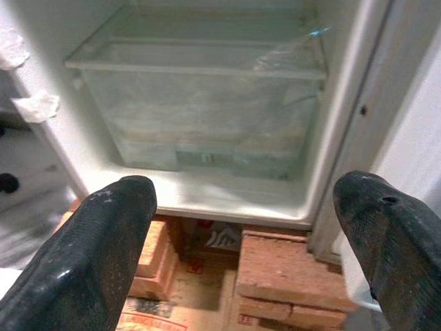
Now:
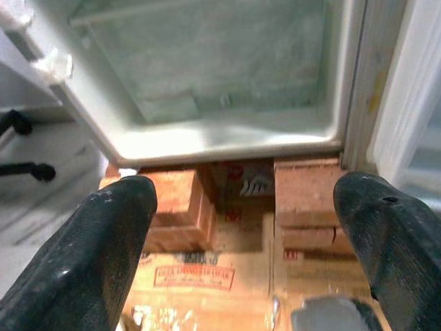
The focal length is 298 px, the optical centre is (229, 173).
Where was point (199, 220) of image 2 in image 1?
[159, 272]
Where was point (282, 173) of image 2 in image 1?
[249, 242]
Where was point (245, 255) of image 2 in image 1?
[200, 312]
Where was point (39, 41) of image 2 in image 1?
[27, 82]
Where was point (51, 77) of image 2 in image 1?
[33, 116]
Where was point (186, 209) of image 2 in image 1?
[148, 263]
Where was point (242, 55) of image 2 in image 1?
[229, 124]
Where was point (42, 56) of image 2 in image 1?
[27, 95]
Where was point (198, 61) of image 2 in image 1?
[186, 121]
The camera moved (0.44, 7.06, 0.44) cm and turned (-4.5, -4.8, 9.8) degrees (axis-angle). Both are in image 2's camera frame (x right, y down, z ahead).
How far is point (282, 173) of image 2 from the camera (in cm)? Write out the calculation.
Same point in image 1: (249, 242)
Lens distortion: small
Corrected for the turn = (249, 242) rotated by (4.5, 4.8, -9.8) degrees = (283, 212)
Shift in y = 212 − 173 = 39 px
Pixels from centre = 212 − 173 = 39 px
Depth = (focal length × move down − pixels from centre × move ahead) / shift = (298 × 7.06 − 39 × 0.44) / 39 = (2103.88 − 17.16) / 39 = 2086.72 / 39 = 53.5 cm
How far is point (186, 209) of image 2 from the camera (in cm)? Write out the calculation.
Same point in image 1: (148, 263)
Lens distortion: small
Corrected for the turn = (148, 263) rotated by (4.5, 4.8, -9.8) degrees = (189, 247)
Shift in y = 247 − 209 = 38 px
Pixels from centre = 247 − 173 = 74 px
Depth = (focal length × move down − pixels from centre × move ahead) / shift = (298 × 7.06 − 74 × 0.44) / 38 = (2103.88 − 32.56) / 38 = 2071.32 / 38 = 54.5 cm
